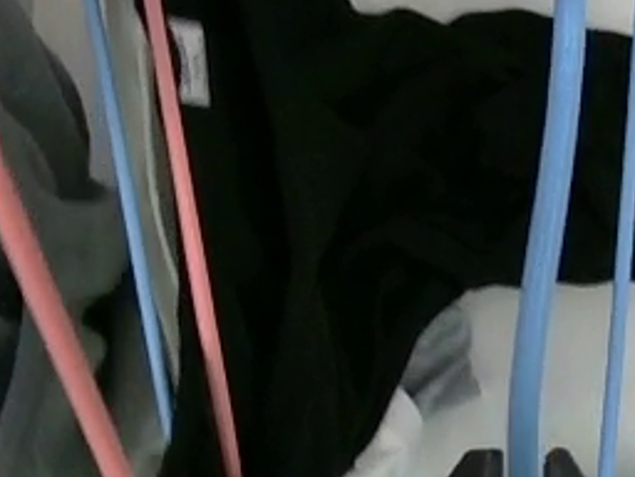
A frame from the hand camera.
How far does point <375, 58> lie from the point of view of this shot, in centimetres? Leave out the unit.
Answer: 50.9
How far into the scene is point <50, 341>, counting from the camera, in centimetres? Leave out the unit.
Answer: 16.8
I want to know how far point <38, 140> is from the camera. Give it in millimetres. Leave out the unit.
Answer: 357
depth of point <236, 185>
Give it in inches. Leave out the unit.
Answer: 12.0
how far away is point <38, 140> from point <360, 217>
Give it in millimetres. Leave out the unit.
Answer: 173
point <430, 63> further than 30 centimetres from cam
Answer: yes
